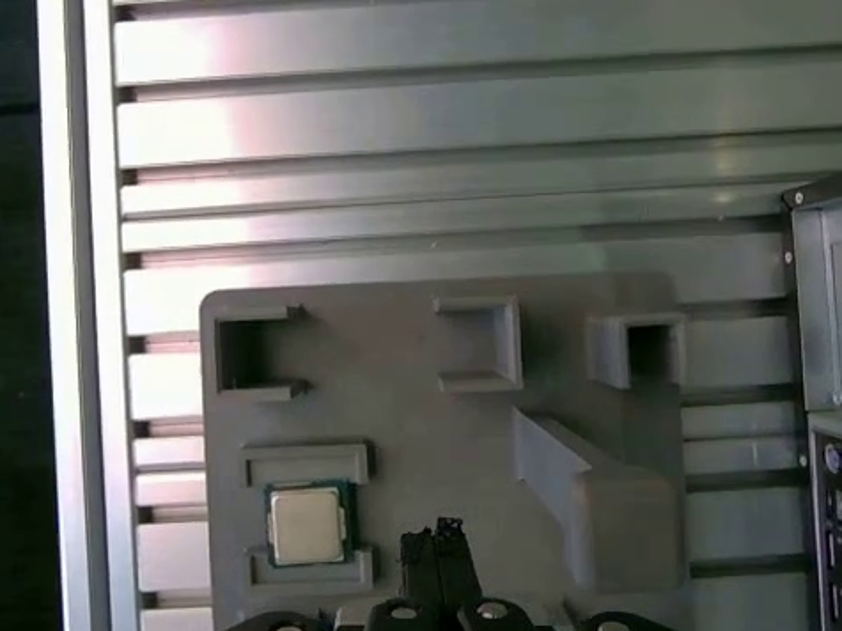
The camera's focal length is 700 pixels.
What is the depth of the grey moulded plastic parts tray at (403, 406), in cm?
32.2
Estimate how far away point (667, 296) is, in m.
0.324
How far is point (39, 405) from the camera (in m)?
1.196
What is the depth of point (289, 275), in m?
0.331
